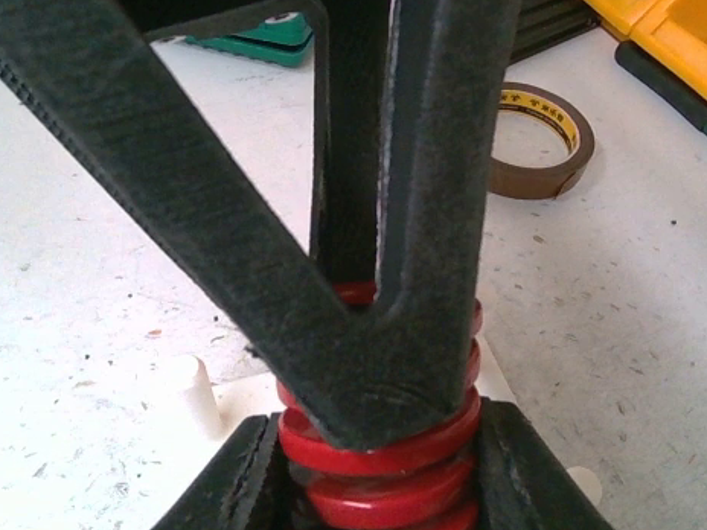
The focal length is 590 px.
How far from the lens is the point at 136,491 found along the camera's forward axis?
256 millimetres

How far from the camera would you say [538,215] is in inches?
14.55

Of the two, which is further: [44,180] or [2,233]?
[44,180]

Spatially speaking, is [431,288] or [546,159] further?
[546,159]

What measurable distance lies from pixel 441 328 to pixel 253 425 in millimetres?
35

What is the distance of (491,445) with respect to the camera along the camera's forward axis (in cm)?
8.2

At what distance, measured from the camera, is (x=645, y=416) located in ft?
0.967

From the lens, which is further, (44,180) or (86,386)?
(44,180)

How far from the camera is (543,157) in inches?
15.78

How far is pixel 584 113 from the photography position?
0.432m

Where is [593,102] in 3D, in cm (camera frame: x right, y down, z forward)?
(18.3, -12.4, 44.1)

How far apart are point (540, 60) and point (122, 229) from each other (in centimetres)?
34.5

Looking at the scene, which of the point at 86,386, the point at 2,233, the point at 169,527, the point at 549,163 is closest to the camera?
the point at 169,527

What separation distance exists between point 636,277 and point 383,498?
313 millimetres

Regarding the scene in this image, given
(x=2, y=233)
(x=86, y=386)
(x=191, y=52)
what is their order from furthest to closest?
(x=191, y=52), (x=2, y=233), (x=86, y=386)

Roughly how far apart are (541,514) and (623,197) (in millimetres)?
364

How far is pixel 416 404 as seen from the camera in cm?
7.1

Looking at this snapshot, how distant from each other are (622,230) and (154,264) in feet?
0.923

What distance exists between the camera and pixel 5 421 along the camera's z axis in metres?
0.270

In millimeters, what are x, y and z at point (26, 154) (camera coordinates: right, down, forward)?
(-204, -69, 366)

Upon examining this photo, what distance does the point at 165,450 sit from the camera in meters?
0.267

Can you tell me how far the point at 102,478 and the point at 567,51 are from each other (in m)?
0.452

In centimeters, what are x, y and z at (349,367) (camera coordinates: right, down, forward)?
(0.0, 1.1, 6.6)
